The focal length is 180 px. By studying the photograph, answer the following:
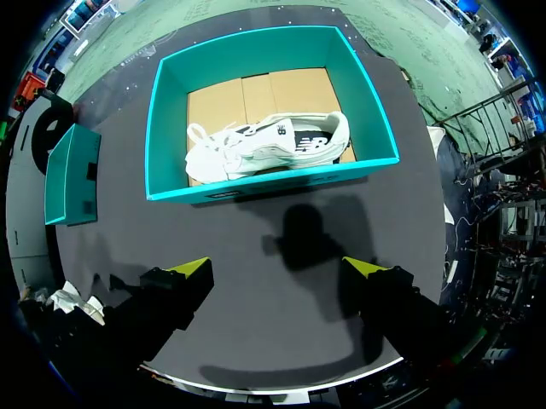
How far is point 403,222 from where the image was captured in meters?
0.336

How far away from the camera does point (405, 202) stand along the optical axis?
1.112 feet

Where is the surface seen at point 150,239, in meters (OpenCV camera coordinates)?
(-0.305, 0.103, 0.350)

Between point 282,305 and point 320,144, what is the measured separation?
1.076 feet

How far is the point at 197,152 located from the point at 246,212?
147mm

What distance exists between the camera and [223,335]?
1.076 ft

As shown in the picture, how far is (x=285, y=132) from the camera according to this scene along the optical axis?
0.244m

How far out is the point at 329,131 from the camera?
0.299m

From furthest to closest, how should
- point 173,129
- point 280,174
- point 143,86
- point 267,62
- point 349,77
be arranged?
point 143,86 > point 267,62 > point 173,129 > point 349,77 > point 280,174

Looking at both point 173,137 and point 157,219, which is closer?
point 173,137

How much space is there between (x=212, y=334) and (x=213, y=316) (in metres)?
0.065

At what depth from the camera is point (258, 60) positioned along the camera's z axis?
31.6 centimetres

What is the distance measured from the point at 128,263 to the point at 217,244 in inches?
11.98

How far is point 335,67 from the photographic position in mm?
308

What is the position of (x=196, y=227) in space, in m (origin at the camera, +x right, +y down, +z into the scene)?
(-0.168, 0.066, 0.349)

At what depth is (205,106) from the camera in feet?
1.187

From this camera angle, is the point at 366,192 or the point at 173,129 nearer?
the point at 173,129

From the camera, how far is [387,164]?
21.4 centimetres

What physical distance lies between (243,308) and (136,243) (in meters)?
0.313

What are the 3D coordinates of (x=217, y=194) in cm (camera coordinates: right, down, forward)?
(-9.1, -0.3, 26.8)

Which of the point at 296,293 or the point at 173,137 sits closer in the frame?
the point at 173,137

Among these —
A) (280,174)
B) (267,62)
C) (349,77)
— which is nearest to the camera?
(280,174)

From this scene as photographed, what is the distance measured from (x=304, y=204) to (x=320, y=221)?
4.5 cm
